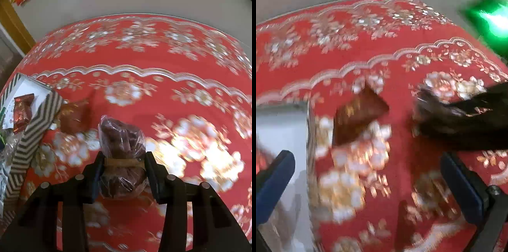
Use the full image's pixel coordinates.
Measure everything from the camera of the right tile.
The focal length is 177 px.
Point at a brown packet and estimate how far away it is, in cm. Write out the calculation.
Location: (359, 115)
Endpoints: (342, 105), (364, 130)
Size in the image = √((364 − 342)² + (130 − 105)²) = 33 px
Physical size ≈ 3.6 cm
Depth = focal length × physical size ÷ size in the image = 177 × 3.6 ÷ 33 = 19.3 cm
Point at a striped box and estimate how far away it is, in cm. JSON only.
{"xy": [309, 121], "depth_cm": 17.4}
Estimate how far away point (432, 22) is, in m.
0.396
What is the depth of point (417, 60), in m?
0.296
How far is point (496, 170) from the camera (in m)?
0.170
